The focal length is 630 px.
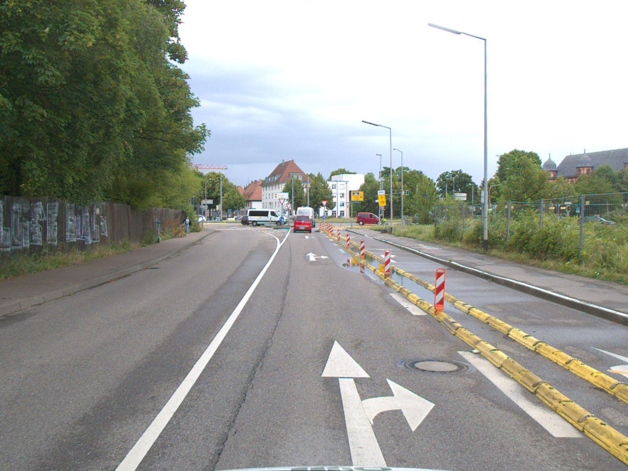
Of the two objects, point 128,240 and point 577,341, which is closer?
point 577,341

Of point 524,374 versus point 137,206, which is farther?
point 137,206

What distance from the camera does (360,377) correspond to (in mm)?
5845

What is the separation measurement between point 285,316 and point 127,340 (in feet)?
8.22

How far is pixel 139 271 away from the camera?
17.1 metres

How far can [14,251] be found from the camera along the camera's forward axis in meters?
16.9

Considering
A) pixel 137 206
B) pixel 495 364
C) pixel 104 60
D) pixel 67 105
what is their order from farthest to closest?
pixel 137 206 > pixel 67 105 > pixel 104 60 > pixel 495 364

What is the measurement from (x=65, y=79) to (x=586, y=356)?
1046 centimetres

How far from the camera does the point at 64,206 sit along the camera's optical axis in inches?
810

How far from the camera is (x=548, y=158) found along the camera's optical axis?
41016 millimetres

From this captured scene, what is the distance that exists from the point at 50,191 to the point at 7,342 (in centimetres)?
1275

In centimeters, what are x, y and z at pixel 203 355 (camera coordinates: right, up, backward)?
(-119, -122, -680)

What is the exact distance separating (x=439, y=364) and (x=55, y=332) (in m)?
5.01

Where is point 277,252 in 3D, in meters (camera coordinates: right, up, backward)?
(-1.44, -0.63, -24.85)

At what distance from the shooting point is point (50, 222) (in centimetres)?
1938

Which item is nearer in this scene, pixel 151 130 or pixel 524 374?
pixel 524 374

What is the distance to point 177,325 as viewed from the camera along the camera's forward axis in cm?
871

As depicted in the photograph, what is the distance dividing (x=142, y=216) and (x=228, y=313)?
1038 inches

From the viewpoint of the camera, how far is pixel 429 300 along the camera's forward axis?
10.8 metres

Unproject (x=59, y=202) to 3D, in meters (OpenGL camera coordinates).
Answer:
(-8.12, 1.00, -20.16)

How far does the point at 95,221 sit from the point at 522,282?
52.2 feet

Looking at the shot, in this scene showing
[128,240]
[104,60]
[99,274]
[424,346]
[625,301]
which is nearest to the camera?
[424,346]

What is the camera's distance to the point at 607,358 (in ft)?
22.8
